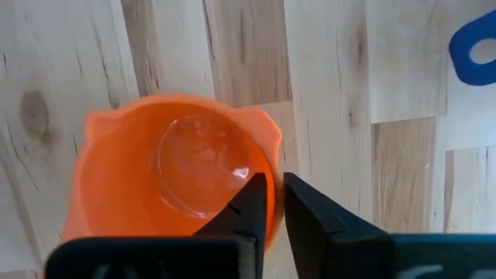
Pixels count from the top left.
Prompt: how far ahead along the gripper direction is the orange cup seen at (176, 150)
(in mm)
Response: 37 millimeters

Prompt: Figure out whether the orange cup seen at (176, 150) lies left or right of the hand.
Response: left

